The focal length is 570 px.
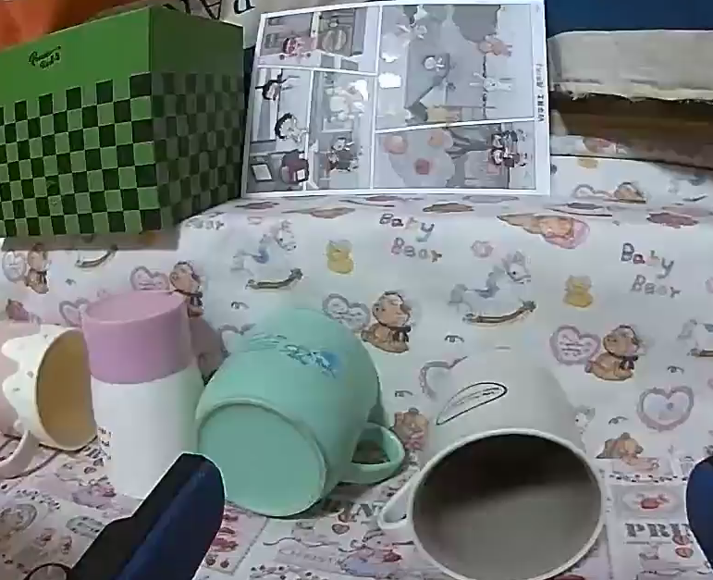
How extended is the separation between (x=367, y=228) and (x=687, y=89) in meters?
0.21

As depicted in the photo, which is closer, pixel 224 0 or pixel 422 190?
pixel 422 190

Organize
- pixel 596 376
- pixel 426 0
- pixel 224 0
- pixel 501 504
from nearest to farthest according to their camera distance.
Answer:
pixel 501 504, pixel 596 376, pixel 426 0, pixel 224 0

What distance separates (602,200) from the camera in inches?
13.95

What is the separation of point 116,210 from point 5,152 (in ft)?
0.37

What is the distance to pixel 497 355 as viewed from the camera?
30.4 cm

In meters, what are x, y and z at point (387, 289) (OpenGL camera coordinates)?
(0.017, 0.001, -0.318)

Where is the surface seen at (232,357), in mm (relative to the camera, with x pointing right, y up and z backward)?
(-67, -35, -298)

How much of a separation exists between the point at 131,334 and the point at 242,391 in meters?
0.07

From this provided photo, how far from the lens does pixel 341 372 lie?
11.74 inches

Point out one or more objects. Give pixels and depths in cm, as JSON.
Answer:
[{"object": "pink-and-white mug", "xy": [26, 392], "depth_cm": 31.6}, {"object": "teal mug", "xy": [290, 413], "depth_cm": 25.9}, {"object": "green checkered box", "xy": [111, 125], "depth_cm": 31.1}, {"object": "comic sheet", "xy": [396, 97], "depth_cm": 39.9}, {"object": "pale grey-white mug", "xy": [504, 477], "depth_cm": 28.4}]

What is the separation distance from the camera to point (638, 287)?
27.9 centimetres

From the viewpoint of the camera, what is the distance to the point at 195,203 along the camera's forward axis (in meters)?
0.36

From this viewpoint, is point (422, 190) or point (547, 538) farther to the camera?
point (422, 190)

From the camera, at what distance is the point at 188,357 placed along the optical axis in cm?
31.6

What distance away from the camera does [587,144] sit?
0.38 m

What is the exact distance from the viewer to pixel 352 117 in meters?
0.41

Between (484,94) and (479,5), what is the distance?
0.08 m
